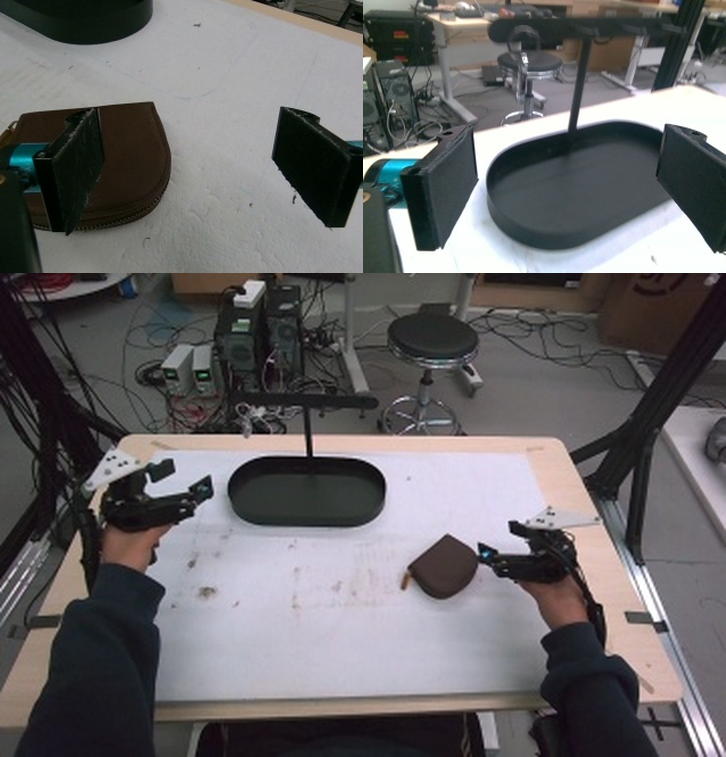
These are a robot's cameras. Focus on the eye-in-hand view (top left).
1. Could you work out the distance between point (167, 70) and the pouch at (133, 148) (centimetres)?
12.2 centimetres
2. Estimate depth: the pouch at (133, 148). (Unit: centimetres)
15.7 centimetres
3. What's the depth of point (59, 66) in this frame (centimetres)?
24.5 centimetres
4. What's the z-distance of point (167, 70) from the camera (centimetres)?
25.1 centimetres
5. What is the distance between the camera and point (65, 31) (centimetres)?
25.8 centimetres
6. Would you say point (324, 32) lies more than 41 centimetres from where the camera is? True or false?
false
